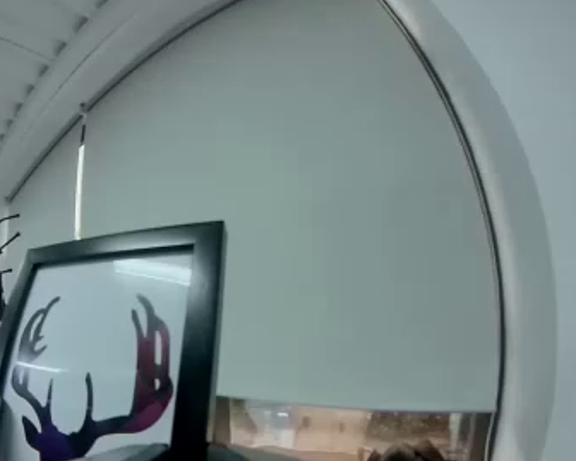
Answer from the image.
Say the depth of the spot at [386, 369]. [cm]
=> About 64.1 cm
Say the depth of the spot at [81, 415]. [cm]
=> About 7.6 cm
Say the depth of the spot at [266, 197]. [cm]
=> About 88.1 cm
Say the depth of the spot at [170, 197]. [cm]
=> About 100.3 cm
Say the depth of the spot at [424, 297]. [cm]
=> About 68.0 cm
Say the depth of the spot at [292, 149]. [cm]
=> About 90.5 cm
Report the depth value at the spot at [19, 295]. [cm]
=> About 10.2 cm
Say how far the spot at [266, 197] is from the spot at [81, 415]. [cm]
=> About 82.8 cm
